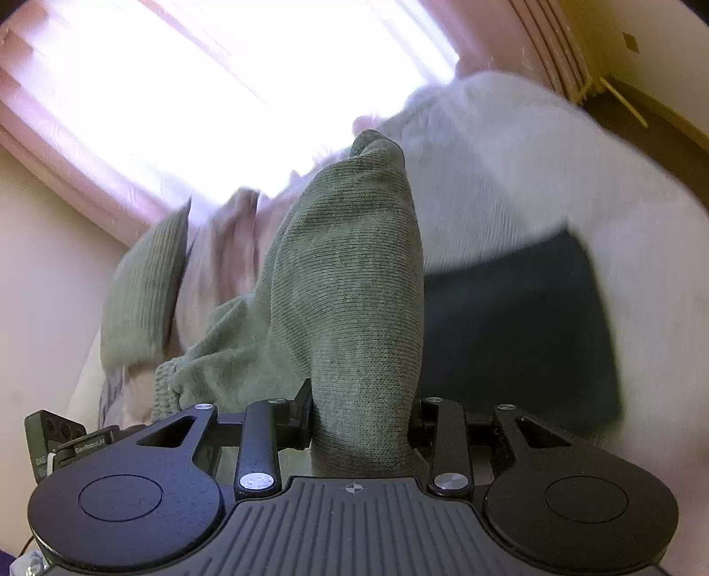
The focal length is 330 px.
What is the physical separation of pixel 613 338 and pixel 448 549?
0.899 ft

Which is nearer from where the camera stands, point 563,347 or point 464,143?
point 563,347

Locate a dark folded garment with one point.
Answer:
[519, 328]

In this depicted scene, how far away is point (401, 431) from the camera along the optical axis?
0.314ft

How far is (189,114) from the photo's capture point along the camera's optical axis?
1.164 meters

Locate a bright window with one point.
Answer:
(247, 89)

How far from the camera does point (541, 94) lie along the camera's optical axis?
0.412 m

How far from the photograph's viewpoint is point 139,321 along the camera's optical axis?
611 mm

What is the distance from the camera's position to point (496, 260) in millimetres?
342

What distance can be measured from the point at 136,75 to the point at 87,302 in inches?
55.70

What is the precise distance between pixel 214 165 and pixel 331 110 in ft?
2.109

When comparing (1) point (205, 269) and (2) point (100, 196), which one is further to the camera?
(2) point (100, 196)

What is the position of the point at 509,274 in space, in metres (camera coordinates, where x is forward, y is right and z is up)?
(0.316, 0.157, 0.039)

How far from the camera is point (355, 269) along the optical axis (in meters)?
0.105

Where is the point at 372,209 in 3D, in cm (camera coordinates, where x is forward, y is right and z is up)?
(10.9, 0.5, 3.5)

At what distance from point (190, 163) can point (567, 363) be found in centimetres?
173.2

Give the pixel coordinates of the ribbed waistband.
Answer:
(165, 386)

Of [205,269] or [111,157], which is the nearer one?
[205,269]

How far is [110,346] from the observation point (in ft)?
2.149

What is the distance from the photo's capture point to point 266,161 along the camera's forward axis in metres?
1.415
